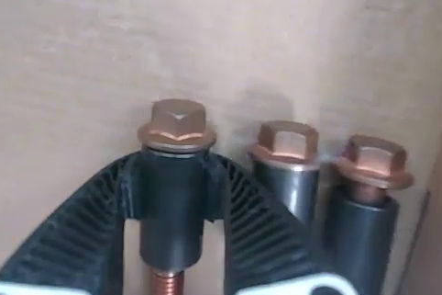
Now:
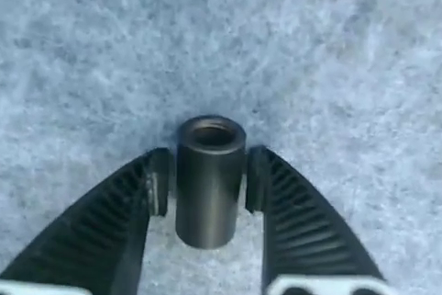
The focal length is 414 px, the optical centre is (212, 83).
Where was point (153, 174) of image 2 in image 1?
on the gripper
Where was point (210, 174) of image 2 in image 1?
moved
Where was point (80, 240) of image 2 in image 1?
on the gripper
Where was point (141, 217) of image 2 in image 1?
on the gripper
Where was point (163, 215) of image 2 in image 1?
on the gripper
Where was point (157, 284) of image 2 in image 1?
out of view
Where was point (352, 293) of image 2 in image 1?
on the gripper
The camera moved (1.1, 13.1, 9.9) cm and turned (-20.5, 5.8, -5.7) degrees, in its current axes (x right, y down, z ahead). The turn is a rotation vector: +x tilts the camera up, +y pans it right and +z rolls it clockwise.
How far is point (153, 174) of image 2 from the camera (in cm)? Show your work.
Same point in image 1: it moves with the camera, so can't triangulate
Depth ≈ 10.8 cm
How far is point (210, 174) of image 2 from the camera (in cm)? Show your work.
Same point in image 1: it moved, so can't triangulate
Depth ≈ 10.8 cm
